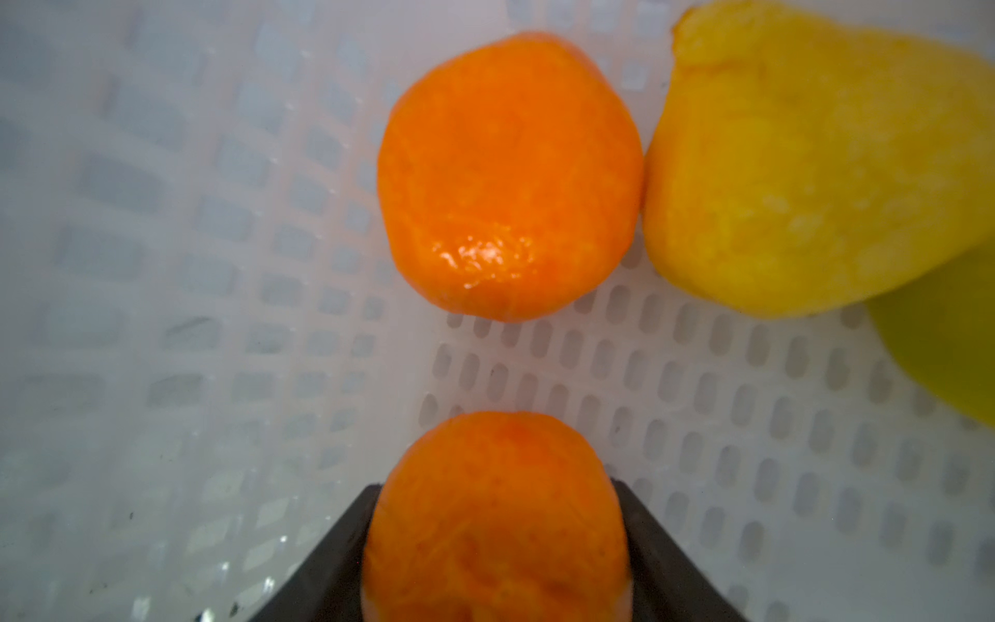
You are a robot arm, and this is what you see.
1. Which thirds line could the yellow fruit seen at [797, 172] reach without crossing the centre of the frame: left or right?
(A) left (B) right
B
2. Suppose the yellow fruit seen at [797, 172] leans over sideways onto the tangerine seen at [495, 538]. Which side of the yellow fruit seen at [797, 172] should be propped, right or left, camera's view?
(A) right (B) left
B
